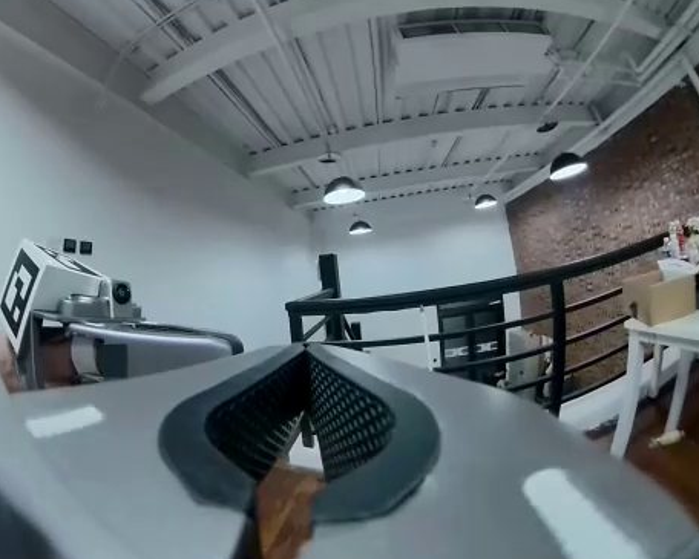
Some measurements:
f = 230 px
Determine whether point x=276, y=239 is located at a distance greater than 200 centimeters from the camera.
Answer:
Yes.
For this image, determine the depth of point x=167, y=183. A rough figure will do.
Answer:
Approx. 164 centimeters.
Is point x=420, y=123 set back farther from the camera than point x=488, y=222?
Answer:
No.
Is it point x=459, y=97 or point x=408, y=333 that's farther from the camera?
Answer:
Point x=408, y=333.
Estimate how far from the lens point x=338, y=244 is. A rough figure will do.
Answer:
Approx. 641 centimeters.
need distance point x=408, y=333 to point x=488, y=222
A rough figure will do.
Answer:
Approx. 374 centimeters.
